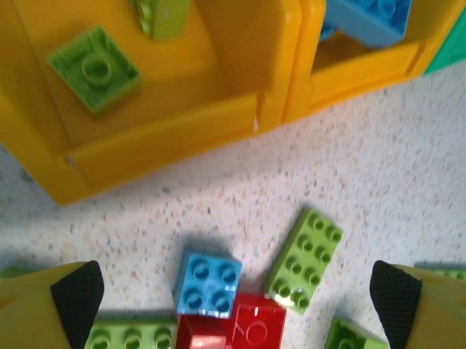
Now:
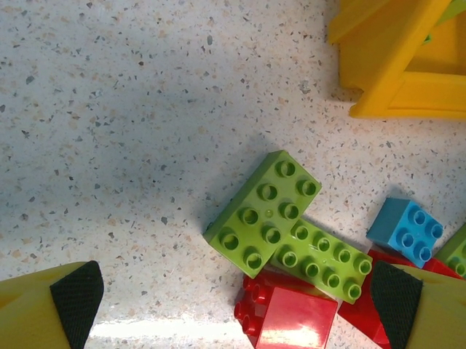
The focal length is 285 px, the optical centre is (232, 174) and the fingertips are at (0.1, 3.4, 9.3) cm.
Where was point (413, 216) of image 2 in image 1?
[194, 271]
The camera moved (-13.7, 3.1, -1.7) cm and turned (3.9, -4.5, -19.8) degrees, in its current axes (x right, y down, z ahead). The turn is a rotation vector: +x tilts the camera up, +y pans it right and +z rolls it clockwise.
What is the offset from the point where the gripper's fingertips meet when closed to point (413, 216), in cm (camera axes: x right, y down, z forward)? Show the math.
In image 1: (194, 271)
Lens distortion: small
Corrected for the turn = (194, 271) rotated by (-3.9, 4.5, 19.8) degrees = (181, 276)
Shift in x = 181 - 413 = -232 px
Pixels from centre = 181 - 232 = -51 px
Depth = (focal length × move right - pixels from centre × move ahead) / shift = (285 × (-13.7) - (-51) × (-1.7)) / (-232) = (-3904.5 - 86.7) / (-232) = -3991.2 / (-232) = 17.2 cm
Right of the camera = (x - centre x) × depth / focal length = (413 - 232) × 17.2 / 285 = 10.9 cm
Down from the camera = (y - centre y) × depth / focal length = (216 - 174) × 17.2 / 285 = 2.5 cm
Offset = (right, down, depth) - fingertips = (10.9, 2.5, 17.2) - (0.1, 3.4, 9.3) = (10.8, -0.9, 7.9) cm
Is that point where the fingertips would close? no
